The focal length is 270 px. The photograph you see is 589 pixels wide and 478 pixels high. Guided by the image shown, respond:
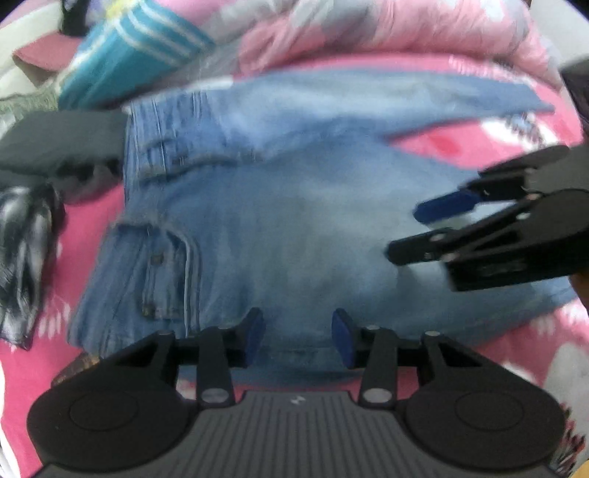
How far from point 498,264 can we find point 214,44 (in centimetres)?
46.6

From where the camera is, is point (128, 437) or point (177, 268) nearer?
point (128, 437)

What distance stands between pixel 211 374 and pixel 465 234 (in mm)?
114

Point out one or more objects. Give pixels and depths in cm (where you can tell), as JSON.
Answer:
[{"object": "pink-grey quilt", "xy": [405, 33]}, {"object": "pink bed cover", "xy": [478, 146], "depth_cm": 29.6}, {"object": "black-and-white cloth", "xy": [26, 250]}, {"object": "folded dark garment", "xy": [62, 143]}, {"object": "teal striped cloth", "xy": [133, 55], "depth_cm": 28.2}]

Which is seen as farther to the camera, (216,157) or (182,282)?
(216,157)

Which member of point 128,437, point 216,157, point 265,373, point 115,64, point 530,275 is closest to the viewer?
point 128,437

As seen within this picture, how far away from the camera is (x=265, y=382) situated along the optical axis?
0.494 feet

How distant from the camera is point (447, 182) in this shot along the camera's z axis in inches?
9.04

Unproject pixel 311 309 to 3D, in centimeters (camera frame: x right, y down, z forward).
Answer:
(0.9, 3.5, 16.6)

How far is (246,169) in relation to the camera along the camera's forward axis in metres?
0.23

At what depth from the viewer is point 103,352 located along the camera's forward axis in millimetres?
141

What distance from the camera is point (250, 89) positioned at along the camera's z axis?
11.62 inches

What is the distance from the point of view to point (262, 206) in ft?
0.68

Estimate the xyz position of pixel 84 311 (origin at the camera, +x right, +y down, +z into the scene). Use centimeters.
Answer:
(-15.4, 4.3, 15.2)

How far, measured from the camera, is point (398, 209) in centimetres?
20.6

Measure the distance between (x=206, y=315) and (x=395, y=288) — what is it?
0.400ft

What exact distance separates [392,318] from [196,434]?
143mm

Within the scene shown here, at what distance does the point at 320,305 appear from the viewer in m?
0.17
